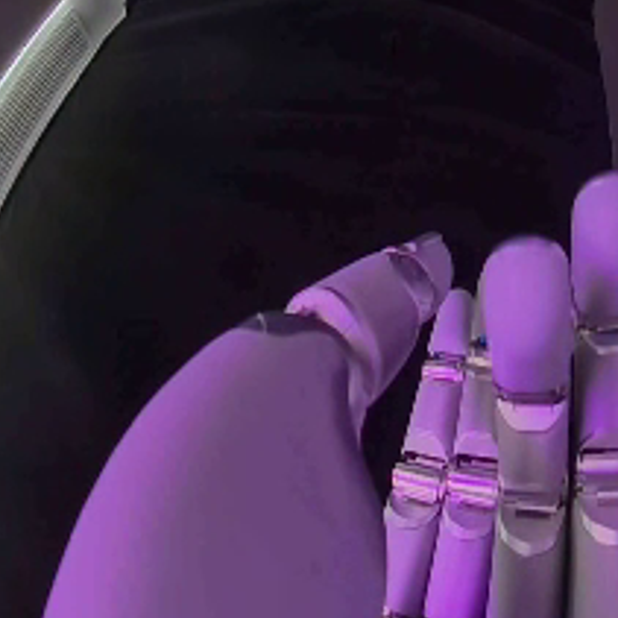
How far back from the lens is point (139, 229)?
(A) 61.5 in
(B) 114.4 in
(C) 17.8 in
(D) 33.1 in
(D)
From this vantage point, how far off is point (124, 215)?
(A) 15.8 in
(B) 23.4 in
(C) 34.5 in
(C)
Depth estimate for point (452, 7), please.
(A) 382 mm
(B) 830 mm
(B)
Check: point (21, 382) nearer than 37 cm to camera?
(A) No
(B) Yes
(A)
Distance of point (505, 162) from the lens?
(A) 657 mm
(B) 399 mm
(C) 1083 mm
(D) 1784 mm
(A)
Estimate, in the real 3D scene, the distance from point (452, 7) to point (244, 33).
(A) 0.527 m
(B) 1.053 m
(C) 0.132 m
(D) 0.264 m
(A)
